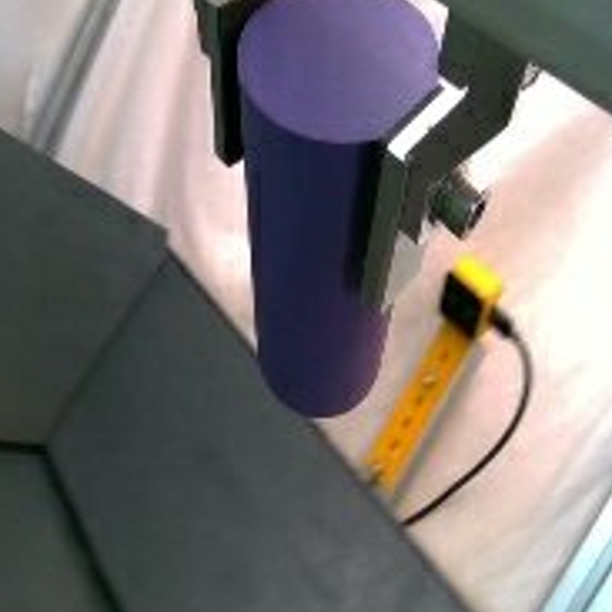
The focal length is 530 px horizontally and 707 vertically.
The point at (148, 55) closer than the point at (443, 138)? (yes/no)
No

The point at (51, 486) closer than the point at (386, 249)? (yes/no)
No

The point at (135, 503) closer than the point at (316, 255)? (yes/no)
No

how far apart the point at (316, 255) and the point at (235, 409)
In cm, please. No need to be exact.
37

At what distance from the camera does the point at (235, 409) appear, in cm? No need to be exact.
49

